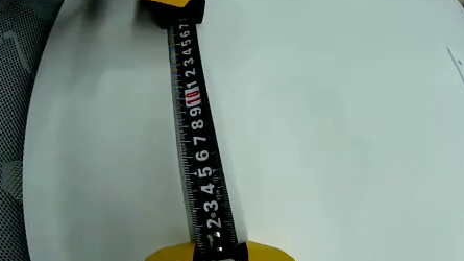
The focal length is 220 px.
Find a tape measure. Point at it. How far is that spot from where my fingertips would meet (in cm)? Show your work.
Where the fingertips would meet: pixel (226, 234), depth ≈ 12.5 cm
Tape measure: pixel (202, 175), depth ≈ 11.8 cm
Forward = object depth - fingertip depth = 11.8 - 12.5 = -0.7 cm
Right of the fingertips ≈ -1.3 cm
Down from the fingertips ≈ -3.9 cm
Straight-line distance = √(forward² + right² + down²) = √((-0.7)² + (-1.3)² + (-3.9)²) = 4.2 cm
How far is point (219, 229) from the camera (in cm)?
10.8
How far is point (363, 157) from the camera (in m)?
0.14
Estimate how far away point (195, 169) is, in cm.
12.0
